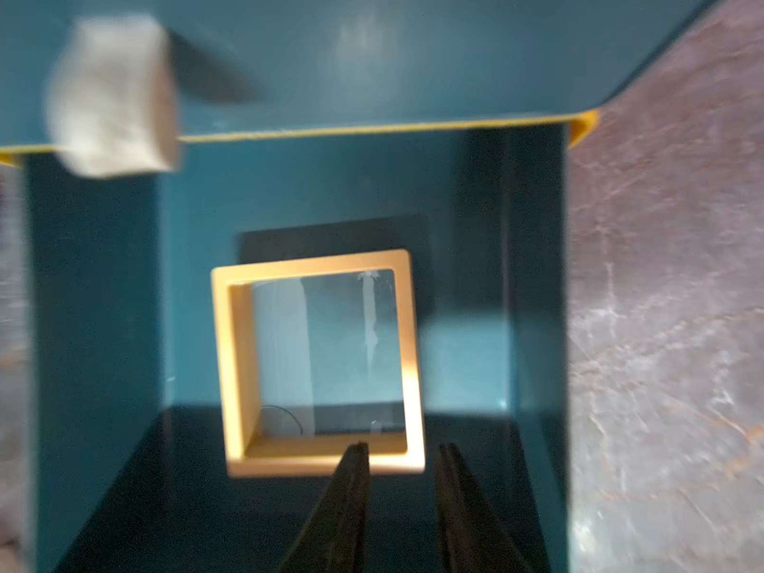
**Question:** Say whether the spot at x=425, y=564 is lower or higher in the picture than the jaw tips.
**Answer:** The spot at x=425, y=564 is lower in the picture.

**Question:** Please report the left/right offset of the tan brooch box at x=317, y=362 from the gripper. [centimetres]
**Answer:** Close to 4.2cm left.

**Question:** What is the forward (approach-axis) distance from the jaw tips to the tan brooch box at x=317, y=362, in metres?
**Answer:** Something like 0.067m.

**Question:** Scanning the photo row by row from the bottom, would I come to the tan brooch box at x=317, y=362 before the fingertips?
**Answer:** No.

